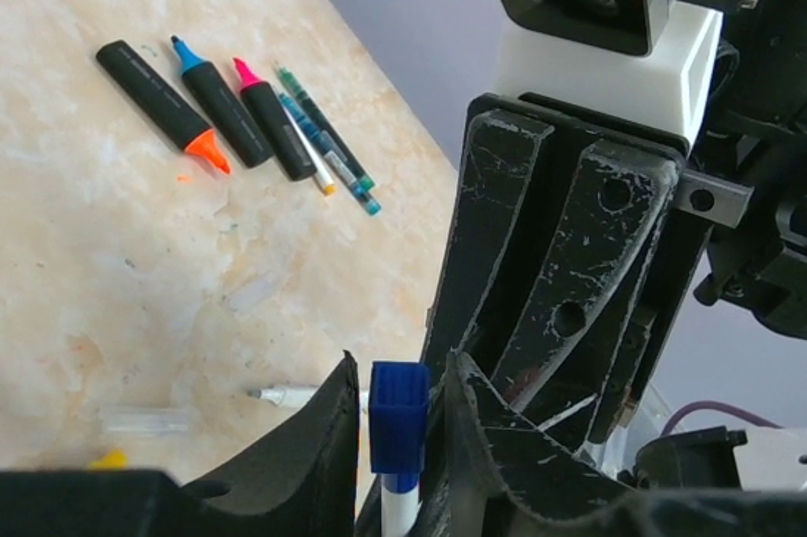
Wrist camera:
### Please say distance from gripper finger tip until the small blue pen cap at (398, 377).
about 0.9 centimeters

